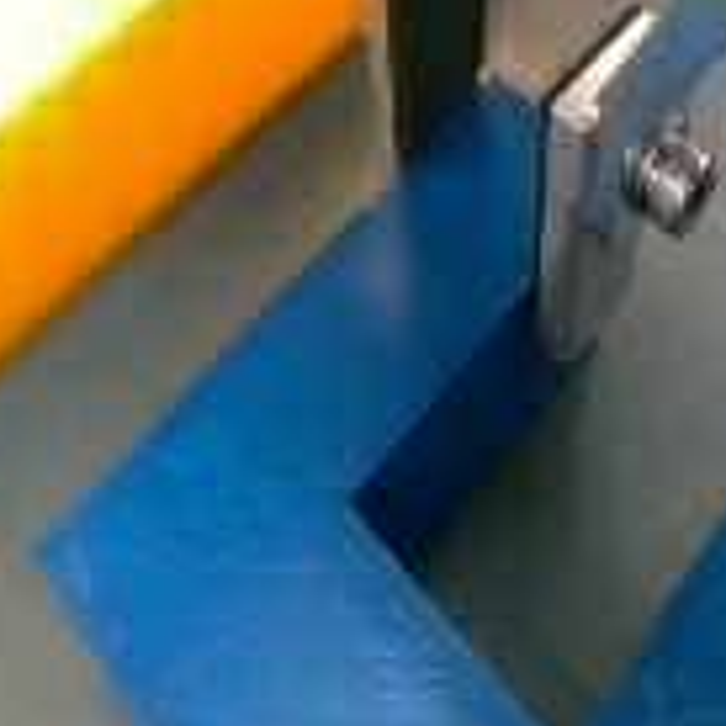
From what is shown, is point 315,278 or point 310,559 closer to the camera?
point 310,559

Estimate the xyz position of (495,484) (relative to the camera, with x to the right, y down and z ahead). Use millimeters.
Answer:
(25, 17, 153)

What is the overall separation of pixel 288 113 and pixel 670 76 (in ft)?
0.351

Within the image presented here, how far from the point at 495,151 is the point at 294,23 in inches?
2.49

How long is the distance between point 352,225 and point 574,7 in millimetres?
92

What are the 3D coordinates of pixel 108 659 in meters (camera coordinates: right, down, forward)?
(-0.037, 0.033, 0.124)

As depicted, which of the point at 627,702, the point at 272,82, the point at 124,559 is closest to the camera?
the point at 627,702

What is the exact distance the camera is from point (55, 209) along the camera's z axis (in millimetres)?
175

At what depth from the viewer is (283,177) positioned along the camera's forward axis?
19.5cm

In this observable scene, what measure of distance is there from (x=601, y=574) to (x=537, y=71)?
0.330 feet

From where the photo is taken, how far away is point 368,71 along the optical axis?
8.18 inches

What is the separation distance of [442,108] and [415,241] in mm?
23

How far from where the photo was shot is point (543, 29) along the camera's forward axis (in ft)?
0.680

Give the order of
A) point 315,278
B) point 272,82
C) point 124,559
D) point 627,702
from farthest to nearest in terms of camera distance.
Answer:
point 272,82 > point 315,278 > point 124,559 > point 627,702

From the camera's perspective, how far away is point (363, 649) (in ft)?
0.391

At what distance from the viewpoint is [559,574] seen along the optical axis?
0.143m

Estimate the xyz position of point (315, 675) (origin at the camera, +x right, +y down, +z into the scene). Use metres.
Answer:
(-0.007, 0.034, 0.119)

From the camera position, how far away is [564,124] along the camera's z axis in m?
0.117

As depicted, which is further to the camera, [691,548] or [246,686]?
[691,548]

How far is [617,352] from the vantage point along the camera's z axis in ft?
0.532

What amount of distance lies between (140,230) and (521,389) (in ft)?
0.304

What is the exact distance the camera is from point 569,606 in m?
0.141

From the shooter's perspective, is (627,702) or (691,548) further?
(691,548)
